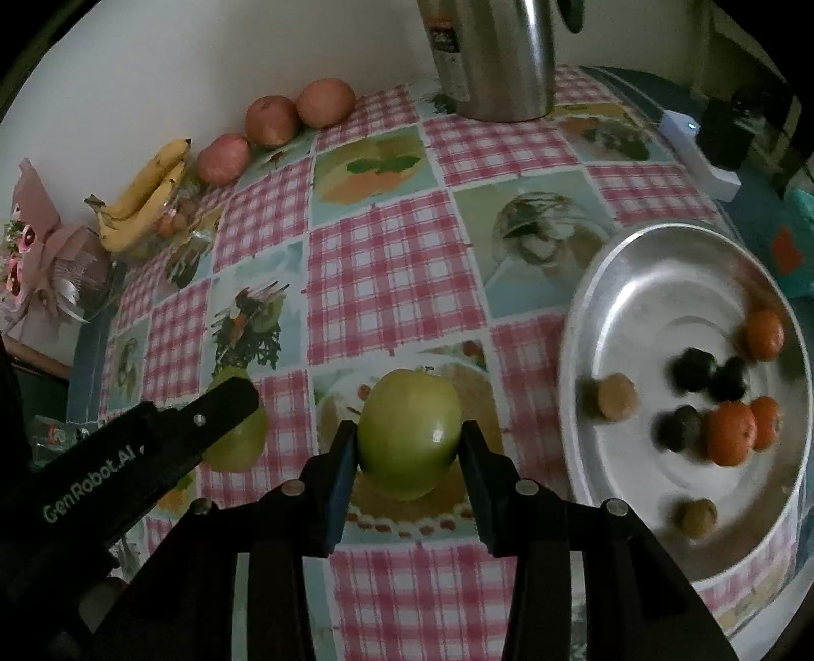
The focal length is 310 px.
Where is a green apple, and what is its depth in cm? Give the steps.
Pixel: (408, 437)
Edges: (359, 422), (457, 447)
Span in the image = sqrt((457 - 359)^2 + (447 - 422)^2) = 101 px
True span ≈ 3.5 cm
Distance = focal length * true span / span in the image = 310 * 3.5 / 101 = 10.7 cm
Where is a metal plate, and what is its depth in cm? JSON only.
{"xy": [668, 288], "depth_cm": 15.6}
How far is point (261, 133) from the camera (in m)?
0.301
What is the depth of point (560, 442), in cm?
15.5
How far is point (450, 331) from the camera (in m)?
0.192
